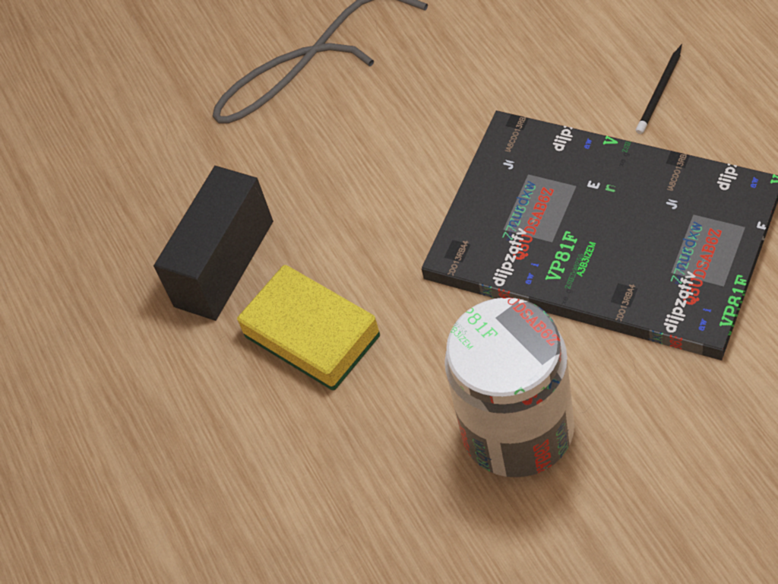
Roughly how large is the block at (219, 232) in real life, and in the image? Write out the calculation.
True size ≈ 12.3 cm
Endpoints: (176, 307), (252, 176)
Size in the image = √((252 − 176)² + (307 − 176)²) = 151 px
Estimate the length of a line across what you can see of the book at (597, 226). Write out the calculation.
True size ≈ 24.8 cm
Endpoints: (458, 188), (754, 269)
Size in the image = √((754 − 458)² + (269 − 188)²) = 307 px
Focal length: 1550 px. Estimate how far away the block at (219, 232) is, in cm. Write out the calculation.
Depth = focal length × true size ÷ size in the image = 1550 × 12.3 ÷ 151 = 126.3 cm
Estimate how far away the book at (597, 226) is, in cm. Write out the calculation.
Depth = focal length × true size ÷ size in the image = 1550 × 24.8 ÷ 307 = 125.2 cm
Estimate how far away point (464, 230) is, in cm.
125.6
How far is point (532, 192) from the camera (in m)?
1.266
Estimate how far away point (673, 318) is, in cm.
118.2
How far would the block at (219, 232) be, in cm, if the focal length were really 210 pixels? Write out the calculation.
Depth = focal length × true size ÷ size in the image = 210 × 12.3 ÷ 151 = 17.1 cm
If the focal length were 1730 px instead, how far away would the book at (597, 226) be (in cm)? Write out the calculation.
Depth = focal length × true size ÷ size in the image = 1730 × 24.8 ÷ 307 = 139.8 cm
